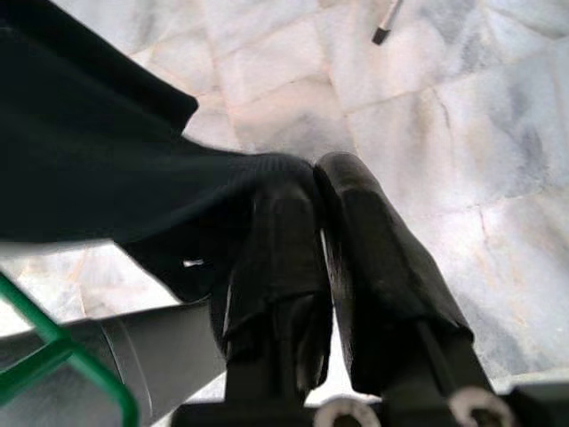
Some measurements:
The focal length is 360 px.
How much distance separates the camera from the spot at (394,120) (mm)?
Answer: ~787 mm
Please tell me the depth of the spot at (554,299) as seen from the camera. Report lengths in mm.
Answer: ~669 mm
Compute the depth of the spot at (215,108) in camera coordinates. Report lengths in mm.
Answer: ~888 mm
